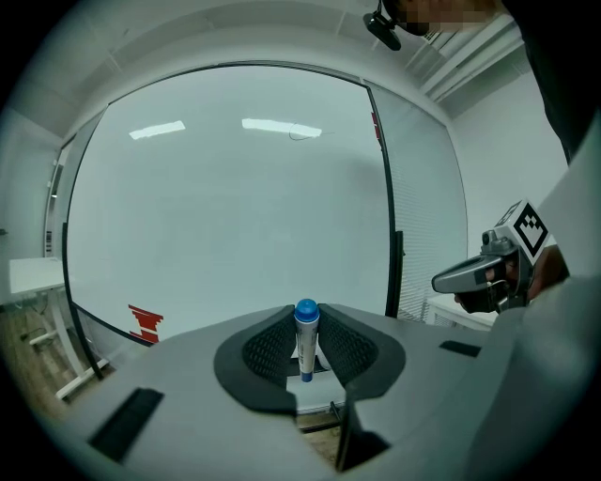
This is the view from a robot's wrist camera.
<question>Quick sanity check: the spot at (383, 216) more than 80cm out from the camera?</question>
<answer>No.</answer>
